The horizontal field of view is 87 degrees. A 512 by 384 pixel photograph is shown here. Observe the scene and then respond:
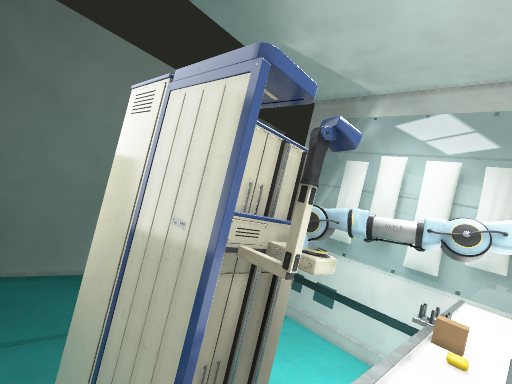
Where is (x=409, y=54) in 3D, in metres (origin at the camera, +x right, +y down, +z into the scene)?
(1.206, -1.080, 2.113)

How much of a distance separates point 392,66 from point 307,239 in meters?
2.153

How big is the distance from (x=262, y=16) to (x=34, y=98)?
2.094 metres

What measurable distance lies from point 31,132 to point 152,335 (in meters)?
2.731

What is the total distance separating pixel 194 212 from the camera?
1.591 feet

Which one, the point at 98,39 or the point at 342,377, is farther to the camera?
the point at 98,39

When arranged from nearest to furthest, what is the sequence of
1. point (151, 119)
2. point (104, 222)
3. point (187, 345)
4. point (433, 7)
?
point (187, 345), point (151, 119), point (104, 222), point (433, 7)

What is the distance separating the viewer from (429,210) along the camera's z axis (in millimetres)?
2253

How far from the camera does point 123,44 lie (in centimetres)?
279.8

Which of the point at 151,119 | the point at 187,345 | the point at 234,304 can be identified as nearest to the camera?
the point at 187,345

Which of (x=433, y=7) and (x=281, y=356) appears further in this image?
(x=281, y=356)

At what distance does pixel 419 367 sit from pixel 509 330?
3.586 ft

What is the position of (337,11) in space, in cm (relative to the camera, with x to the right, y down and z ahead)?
(56.2, -124.5, 185.5)

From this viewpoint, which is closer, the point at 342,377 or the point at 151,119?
the point at 151,119

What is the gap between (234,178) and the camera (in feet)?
1.401

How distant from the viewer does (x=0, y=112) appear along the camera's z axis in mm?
2236

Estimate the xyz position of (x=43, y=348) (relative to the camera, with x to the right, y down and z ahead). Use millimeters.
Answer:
(-1315, 969, 1665)

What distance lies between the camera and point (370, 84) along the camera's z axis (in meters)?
2.693

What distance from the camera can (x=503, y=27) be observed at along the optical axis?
1.661 metres

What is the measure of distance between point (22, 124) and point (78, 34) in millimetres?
979

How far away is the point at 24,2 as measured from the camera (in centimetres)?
223.8

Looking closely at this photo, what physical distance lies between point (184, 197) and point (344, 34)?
213.5cm

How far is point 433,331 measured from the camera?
0.951 metres
